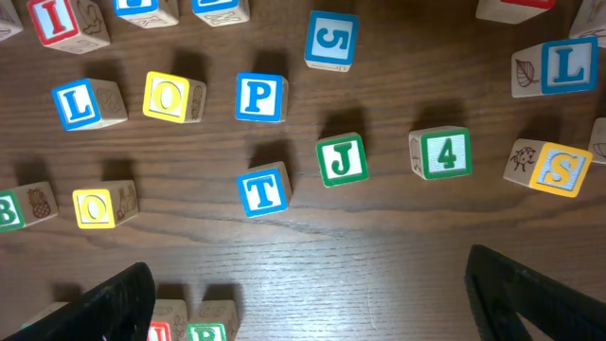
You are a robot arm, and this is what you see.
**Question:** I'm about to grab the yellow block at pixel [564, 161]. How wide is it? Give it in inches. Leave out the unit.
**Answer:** 1.2

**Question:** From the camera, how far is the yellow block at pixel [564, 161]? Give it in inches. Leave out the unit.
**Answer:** 7.4

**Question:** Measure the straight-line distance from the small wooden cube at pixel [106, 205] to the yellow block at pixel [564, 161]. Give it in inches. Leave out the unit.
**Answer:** 12.1

